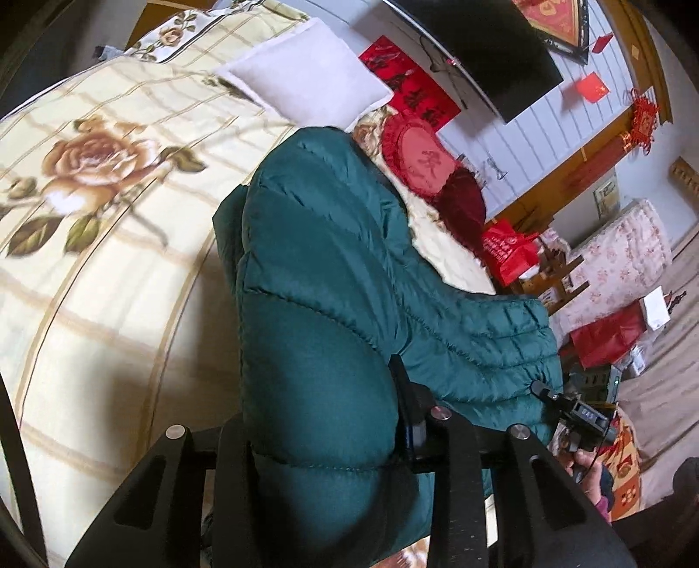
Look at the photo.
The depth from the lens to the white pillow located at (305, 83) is 524 mm.
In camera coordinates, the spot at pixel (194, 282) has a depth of 215 mm.
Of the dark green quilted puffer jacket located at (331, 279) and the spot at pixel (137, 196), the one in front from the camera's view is the dark green quilted puffer jacket located at (331, 279).
